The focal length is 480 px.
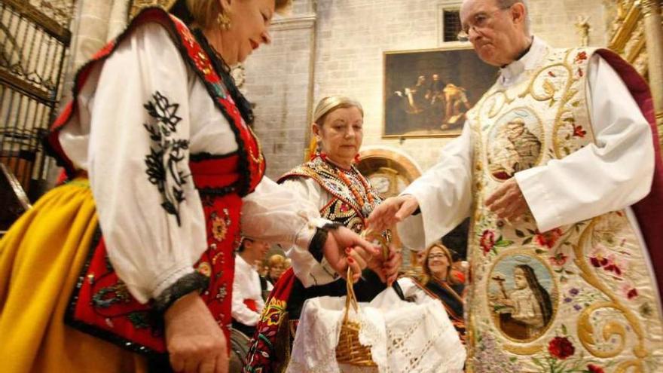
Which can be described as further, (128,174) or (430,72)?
(430,72)

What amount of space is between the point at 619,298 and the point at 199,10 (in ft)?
5.72

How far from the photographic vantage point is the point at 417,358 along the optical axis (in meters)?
2.40

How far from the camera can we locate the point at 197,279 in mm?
1069

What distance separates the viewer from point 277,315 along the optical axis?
273 cm

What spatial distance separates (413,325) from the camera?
2.45 metres

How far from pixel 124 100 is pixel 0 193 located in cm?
475

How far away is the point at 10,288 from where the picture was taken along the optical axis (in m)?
1.15

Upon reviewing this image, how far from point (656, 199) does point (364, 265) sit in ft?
3.71

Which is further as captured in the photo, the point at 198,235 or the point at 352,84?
the point at 352,84

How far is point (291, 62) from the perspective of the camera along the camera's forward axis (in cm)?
1138

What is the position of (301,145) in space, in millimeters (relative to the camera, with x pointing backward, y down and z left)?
(-10664, -913, 656)

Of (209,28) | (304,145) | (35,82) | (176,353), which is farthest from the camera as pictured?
(304,145)

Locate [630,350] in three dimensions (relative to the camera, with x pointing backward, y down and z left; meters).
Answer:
(-1.62, 0.55, -1.00)

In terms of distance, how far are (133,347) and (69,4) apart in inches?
385

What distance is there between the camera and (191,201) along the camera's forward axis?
3.86 feet

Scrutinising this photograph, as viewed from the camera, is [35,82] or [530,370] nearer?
[530,370]

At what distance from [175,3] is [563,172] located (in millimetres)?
1511

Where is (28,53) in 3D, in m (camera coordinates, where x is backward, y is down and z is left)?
(-8.57, -2.36, 5.37)

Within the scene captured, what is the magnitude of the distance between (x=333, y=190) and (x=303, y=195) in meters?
0.18

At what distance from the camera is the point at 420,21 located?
11.3m

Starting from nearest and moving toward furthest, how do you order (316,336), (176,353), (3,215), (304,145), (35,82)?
(176,353), (316,336), (3,215), (35,82), (304,145)

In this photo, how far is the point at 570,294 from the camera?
1.76 metres
